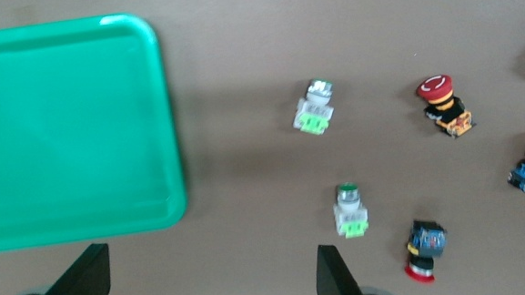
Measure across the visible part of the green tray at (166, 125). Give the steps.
Real size ≈ 26.7 cm
Opposite edges: (38, 25), (67, 242)
Size in the image = √((67 − 38)² + (242 − 25)²) = 219 px
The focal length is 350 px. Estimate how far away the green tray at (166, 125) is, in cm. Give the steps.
Distance = focal length × real size / size in the image = 350 × 26.7 / 219 = 42.7 cm
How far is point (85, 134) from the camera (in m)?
0.44
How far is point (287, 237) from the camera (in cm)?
48.7
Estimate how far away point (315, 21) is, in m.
0.42
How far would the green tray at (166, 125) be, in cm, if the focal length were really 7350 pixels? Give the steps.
Distance = focal length × real size / size in the image = 7350 × 26.7 / 219 = 896.1 cm
